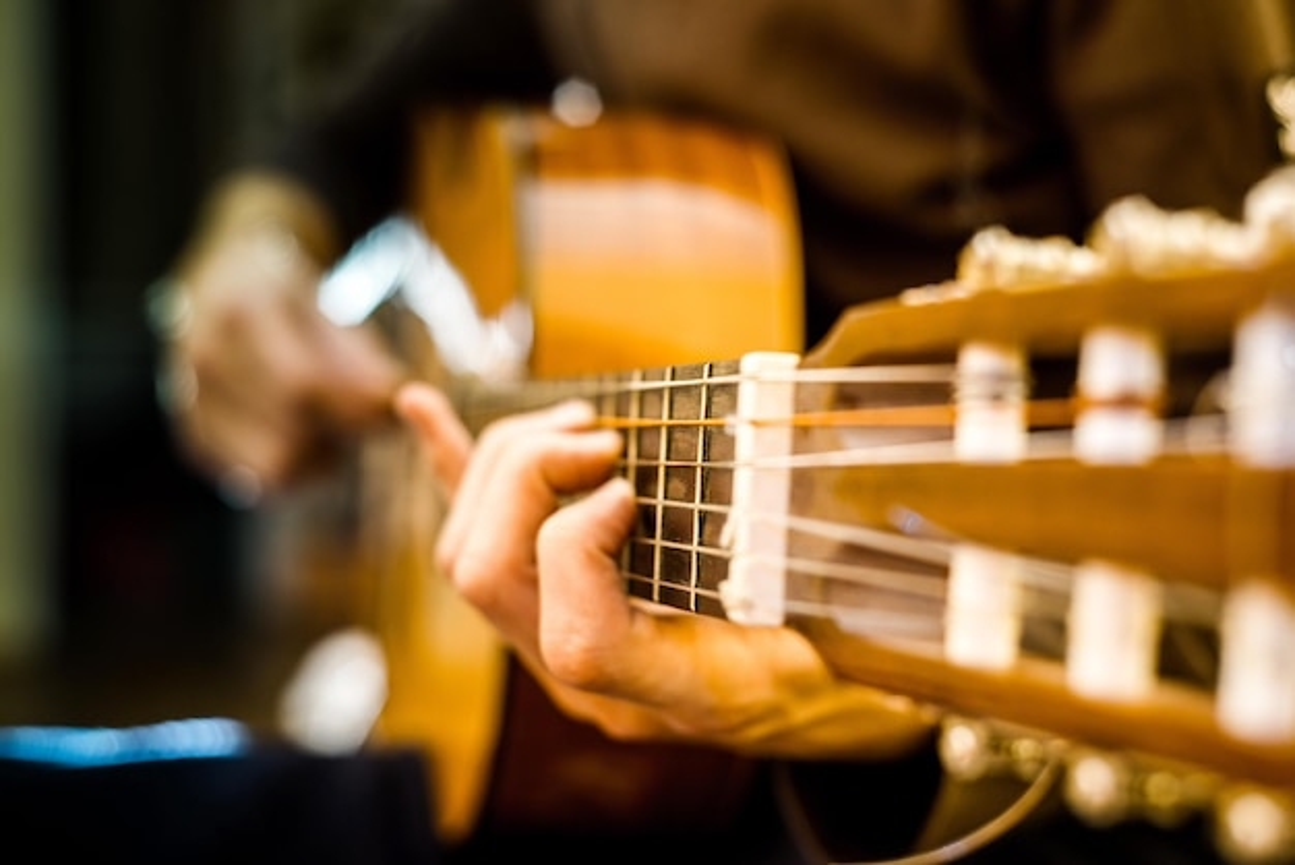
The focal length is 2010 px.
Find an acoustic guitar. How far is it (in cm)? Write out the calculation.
Position in the image: (514, 319)
Opposite edges: (489, 828), (588, 127)
Span in the image = √((588 − 489)² + (828 − 127)²) = 708 px
True span ≈ 34.0 cm
Distance = focal length × true span / span in the image = 2010 × 34.0 / 708 = 96.5 cm
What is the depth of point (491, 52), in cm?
131.9
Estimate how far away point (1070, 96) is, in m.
0.80
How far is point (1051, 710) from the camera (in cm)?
51.2
